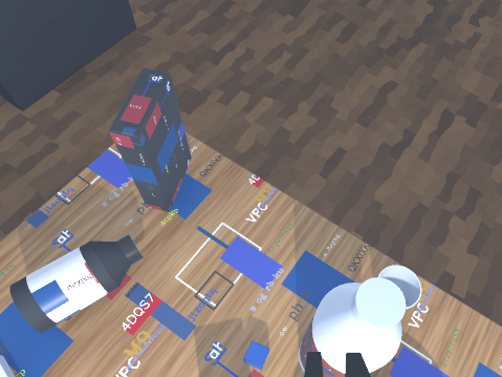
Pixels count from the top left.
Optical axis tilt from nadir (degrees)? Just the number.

31

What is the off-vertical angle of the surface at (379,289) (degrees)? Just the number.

90

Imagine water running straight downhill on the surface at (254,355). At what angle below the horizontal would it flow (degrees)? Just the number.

0

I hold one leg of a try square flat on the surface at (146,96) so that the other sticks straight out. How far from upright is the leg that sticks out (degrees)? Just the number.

0

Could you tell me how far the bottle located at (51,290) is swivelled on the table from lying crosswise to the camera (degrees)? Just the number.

34

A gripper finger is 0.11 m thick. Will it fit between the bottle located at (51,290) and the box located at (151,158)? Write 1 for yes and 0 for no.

0

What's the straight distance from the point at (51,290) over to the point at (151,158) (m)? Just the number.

0.15

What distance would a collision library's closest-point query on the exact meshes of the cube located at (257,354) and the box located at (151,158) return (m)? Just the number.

0.18

